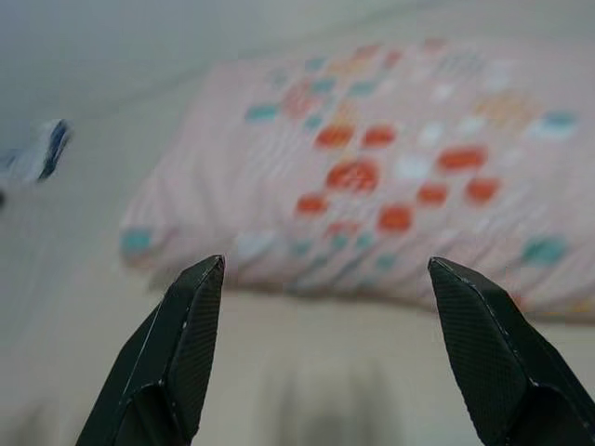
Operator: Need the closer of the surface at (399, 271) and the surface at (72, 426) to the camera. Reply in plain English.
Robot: In this photo, of the surface at (399, 271) and the surface at (72, 426), the one closer to the camera is the surface at (399, 271).
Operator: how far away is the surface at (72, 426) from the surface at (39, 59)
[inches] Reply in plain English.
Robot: distance from the surface at (39, 59) to the surface at (72, 426) is roughly 31.9in
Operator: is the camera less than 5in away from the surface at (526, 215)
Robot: no
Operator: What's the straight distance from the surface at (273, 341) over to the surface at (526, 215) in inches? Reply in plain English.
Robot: The surface at (526, 215) lies at a distance from the surface at (273, 341) of about 10.4in.
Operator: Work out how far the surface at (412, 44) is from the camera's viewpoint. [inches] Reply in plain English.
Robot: The distance from the camera to the surface at (412, 44) is 18.1in.
